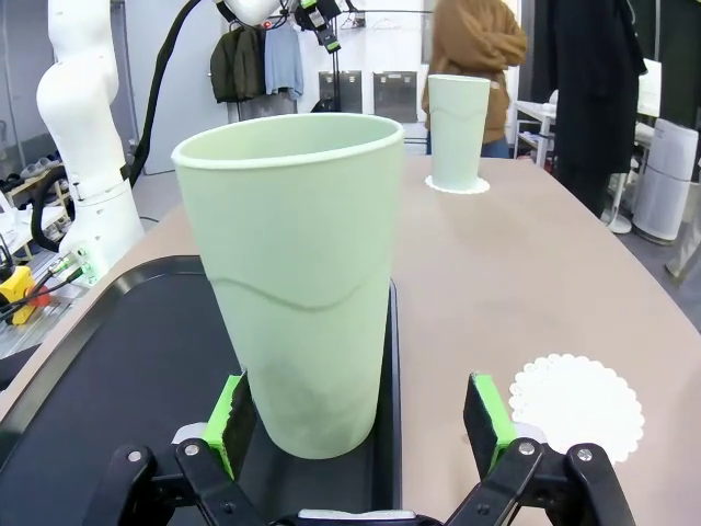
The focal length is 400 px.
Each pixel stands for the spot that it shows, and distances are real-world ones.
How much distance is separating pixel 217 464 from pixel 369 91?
13.014 feet

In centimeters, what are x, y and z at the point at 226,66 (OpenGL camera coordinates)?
(-119.6, 199.3, -329.5)

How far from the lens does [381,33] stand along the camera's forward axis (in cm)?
327.6

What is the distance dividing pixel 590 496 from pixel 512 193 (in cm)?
53.1

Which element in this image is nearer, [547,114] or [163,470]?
[163,470]

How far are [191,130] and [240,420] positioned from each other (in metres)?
4.309

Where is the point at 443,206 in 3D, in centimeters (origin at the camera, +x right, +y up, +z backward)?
(11.7, 8.9, -49.6)

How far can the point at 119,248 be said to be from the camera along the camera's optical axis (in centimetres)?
59.8

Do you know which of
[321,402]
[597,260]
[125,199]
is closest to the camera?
[321,402]

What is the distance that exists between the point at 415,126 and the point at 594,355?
3.815 meters

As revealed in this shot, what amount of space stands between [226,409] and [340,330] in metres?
0.053

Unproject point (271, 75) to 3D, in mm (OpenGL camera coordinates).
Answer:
(-788, 1956, -3487)

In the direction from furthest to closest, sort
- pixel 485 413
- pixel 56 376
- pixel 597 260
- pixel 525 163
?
pixel 525 163, pixel 597 260, pixel 56 376, pixel 485 413

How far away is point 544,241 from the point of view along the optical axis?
0.411m

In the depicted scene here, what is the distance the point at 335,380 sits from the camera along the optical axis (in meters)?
0.164

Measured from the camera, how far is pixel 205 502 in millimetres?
73

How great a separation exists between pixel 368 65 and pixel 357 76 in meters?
0.153

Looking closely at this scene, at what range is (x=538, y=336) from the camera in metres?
0.277

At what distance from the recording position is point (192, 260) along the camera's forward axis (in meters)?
0.363

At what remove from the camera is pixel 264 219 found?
0.114 m

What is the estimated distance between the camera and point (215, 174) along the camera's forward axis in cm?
10.7

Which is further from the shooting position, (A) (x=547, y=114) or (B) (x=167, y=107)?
(B) (x=167, y=107)

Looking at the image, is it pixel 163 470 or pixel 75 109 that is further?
pixel 75 109
